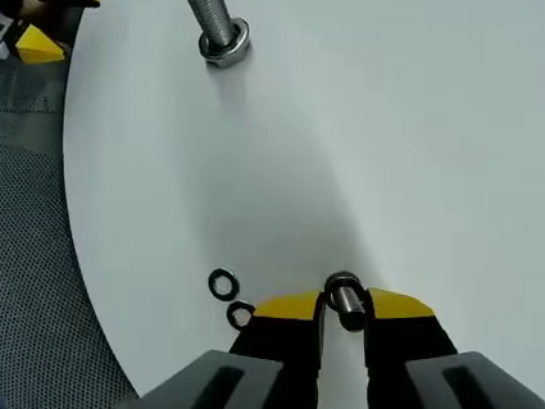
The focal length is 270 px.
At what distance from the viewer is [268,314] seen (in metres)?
0.091

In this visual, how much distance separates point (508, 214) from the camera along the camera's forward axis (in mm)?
125

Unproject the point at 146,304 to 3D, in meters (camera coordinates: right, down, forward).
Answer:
(-0.088, 0.069, 0.162)

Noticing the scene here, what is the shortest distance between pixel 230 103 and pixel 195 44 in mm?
69

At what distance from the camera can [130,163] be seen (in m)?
0.176

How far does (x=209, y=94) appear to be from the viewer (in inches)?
6.69

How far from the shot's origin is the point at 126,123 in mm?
182

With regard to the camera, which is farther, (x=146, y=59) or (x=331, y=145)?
(x=146, y=59)

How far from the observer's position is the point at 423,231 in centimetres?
13.6

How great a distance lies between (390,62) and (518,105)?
0.357 ft

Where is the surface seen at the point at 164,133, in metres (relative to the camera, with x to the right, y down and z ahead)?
(-0.076, -0.045, 0.173)

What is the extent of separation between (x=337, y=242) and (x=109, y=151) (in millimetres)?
178

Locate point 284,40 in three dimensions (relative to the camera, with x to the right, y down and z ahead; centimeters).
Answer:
(0.3, -11.4, 16.6)

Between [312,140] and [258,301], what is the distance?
99 millimetres

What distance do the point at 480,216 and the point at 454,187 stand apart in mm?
26

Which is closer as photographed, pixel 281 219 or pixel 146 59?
pixel 281 219

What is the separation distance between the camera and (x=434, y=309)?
130 millimetres

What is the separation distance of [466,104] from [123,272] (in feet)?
0.865

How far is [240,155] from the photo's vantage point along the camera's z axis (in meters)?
0.160

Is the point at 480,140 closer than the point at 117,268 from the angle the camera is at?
Yes

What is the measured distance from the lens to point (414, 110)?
144 mm
